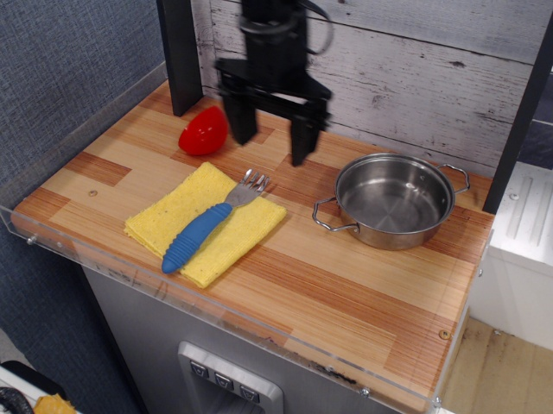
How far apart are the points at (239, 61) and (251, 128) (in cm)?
6.1
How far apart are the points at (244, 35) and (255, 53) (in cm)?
1.8
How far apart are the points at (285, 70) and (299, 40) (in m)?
0.024
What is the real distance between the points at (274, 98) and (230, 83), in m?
0.038
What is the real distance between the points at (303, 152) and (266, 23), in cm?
10.1
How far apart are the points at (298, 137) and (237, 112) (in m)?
0.060
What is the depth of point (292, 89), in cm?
38.0
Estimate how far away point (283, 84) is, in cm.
38.4
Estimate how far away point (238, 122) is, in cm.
42.9
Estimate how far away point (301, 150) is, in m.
0.403
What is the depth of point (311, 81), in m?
0.386
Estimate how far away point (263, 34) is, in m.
0.347
